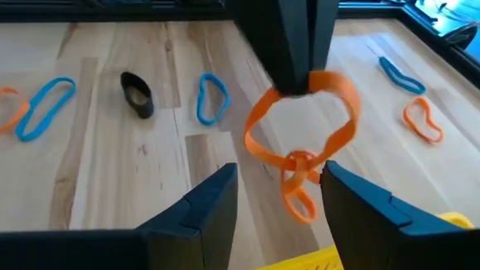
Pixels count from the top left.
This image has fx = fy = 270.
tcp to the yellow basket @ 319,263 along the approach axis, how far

0.016 m

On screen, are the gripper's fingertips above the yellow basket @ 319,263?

yes

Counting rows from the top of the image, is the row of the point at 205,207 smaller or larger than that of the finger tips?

larger

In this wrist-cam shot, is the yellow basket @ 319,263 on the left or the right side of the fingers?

right

